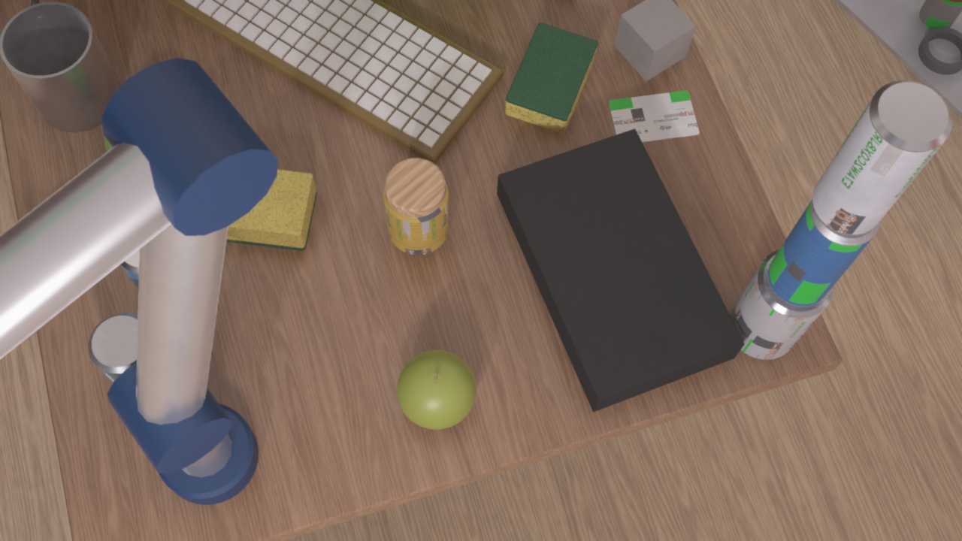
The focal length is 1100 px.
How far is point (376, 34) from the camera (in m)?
1.17
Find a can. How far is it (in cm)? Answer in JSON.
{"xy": [813, 259], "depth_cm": 85.8}
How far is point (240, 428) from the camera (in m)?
0.98
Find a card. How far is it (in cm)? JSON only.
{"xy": [655, 116], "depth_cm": 115.2}
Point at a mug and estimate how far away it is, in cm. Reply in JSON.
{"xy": [52, 51], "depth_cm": 113.6}
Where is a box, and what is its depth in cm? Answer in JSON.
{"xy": [617, 269], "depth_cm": 103.8}
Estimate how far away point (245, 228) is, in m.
1.05
